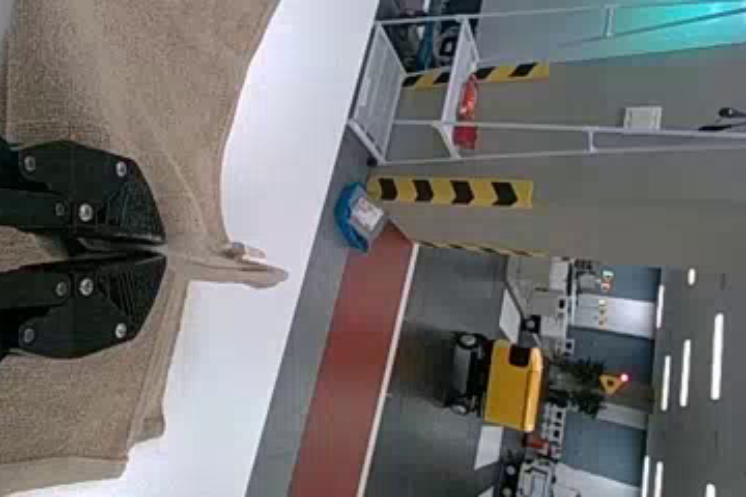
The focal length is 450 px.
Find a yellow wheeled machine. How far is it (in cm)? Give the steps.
Location: (496, 371)
Opposite edges: (485, 419), (501, 340)
Apparent size = √((501 - 485)² + (419 - 340)²) = 81 px
Physical size ≈ 70.7 cm
Distance from the camera = focal length × physical size / apparent size = 450 × 70.7 / 81 = 392.8 cm
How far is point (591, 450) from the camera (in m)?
11.421
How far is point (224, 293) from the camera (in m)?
0.392
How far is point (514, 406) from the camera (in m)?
3.824
